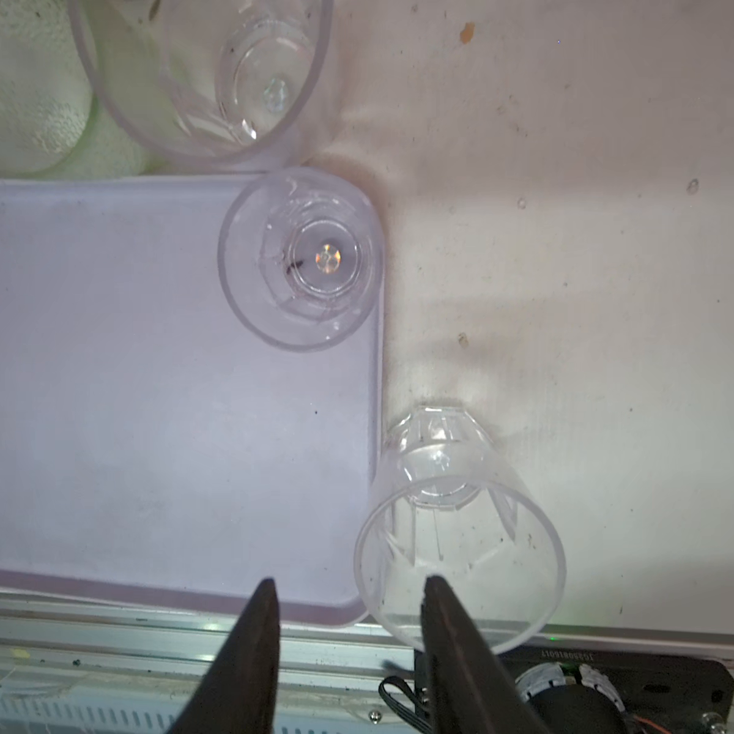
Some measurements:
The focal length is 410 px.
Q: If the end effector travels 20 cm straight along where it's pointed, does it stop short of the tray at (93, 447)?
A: nope
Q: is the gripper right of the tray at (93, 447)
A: yep
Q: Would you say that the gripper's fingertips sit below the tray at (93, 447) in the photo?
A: yep
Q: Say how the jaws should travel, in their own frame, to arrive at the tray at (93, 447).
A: 17.9 cm left / 8.6 cm down / 16.7 cm forward
